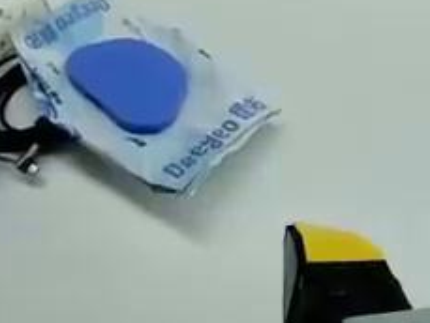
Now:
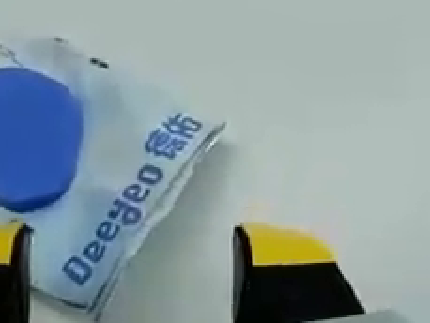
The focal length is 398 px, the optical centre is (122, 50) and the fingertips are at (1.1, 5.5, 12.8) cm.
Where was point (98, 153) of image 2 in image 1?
[196, 106]
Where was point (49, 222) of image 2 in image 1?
[158, 141]
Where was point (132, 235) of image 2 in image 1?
[215, 154]
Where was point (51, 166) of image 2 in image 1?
[161, 108]
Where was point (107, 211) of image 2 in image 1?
[199, 140]
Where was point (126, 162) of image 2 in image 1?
[216, 115]
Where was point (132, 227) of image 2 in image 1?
[216, 150]
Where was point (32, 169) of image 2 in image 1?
[146, 107]
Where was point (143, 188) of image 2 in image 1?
[225, 132]
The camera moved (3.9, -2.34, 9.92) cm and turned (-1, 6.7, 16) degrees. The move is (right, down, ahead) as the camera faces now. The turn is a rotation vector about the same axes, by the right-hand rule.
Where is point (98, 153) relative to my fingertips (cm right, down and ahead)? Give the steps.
Same point in image 1: (196, 106)
Lens distortion: small
With the camera's turn undone = (196, 106) rotated by (1, -6.7, -16) degrees = (160, 82)
Disparity in y = 82 - 153 = -71 px
Pixels from centre = 82 - 50 = 32 px
Depth = (focal length * move down - pixels from centre * move ahead) / disparity = (398 * (-2.34) - 32 * 9.92) / (-71) = (-931.32 - 317.44) / (-71) = -1248.76 / (-71) = 17.6 cm
Right of the camera ~ -1.1 cm
Down from the camera ~ 4.7 cm
From the fingertips = (right, down, depth) - fingertips = (-1.1, 4.7, 17.6) - (1.1, 5.5, 12.8) = (-2.2, -0.8, 4.8) cm
Between the fingers? no
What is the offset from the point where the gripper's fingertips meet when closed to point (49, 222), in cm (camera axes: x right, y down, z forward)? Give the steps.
Same point in image 1: (158, 141)
Lens distortion: too large to triangulate
Depth by eye ~ 15.8 cm
Right of the camera ~ -3.1 cm
Down from the camera ~ 7.4 cm
From the fingertips = (right, down, depth) - fingertips = (-3.1, 7.4, 15.8) - (1.1, 5.5, 12.8) = (-4.2, 1.9, 3.0) cm
Between the fingers? no
